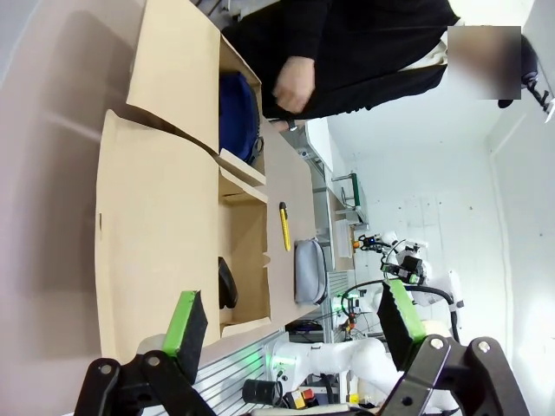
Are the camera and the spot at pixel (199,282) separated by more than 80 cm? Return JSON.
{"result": false}
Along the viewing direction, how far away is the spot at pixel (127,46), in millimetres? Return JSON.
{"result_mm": 381}
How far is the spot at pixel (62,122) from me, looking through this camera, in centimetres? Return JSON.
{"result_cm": 28.3}
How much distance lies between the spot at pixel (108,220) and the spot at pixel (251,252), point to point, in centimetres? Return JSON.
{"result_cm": 37.6}
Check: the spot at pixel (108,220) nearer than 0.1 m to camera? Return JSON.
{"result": false}
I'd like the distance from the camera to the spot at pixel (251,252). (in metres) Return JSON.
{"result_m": 0.610}
